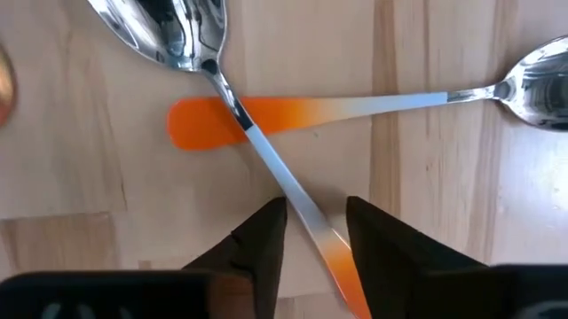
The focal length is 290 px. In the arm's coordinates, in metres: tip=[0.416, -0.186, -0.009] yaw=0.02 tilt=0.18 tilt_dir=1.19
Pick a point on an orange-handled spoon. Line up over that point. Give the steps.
Orange-handled spoon: pixel (281, 172)
Going straight down, the gripper lands at: (317, 208)
Error right in the picture ≈ -0.014 m
Error up in the picture ≈ 0.015 m
Picture right, in the arm's axes = (cos(yaw), sin(yaw)) = (cos(0.02), sin(0.02)) = (1.000, 0.020)
Picture up, in the arm's axes = (-sin(yaw), cos(yaw)) = (-0.020, 1.000)
Move = error right * picture right + error up * picture up = -0.014 * (1.000, 0.020) + 0.015 * (-0.020, 1.000) = (-0.014, 0.015) m
New position = tip + move = (0.416, -0.186) + (-0.014, 0.015) = (0.402, -0.171) m
Length of the move = sqrt((-0.014)^2 + 0.015^2) = 0.021 m
Lined up before the move (within 0.02 m)? 0.021 >= 0.02, so no
